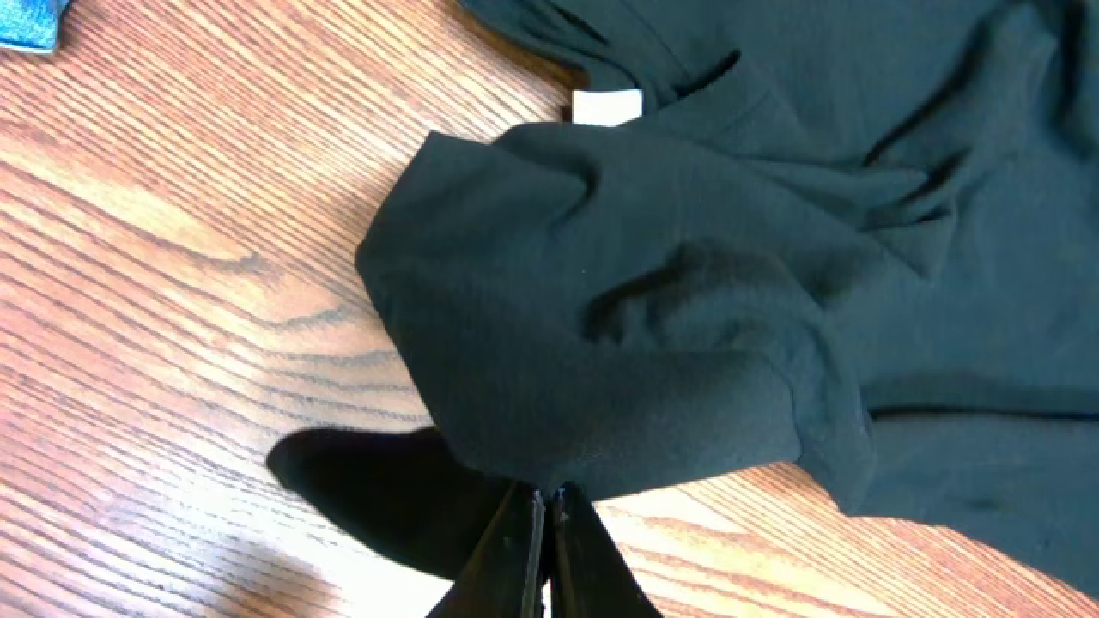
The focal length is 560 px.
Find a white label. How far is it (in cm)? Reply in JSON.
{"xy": [605, 107], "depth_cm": 22.6}
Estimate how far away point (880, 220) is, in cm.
25.1
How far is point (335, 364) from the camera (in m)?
0.23
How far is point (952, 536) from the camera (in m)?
0.29
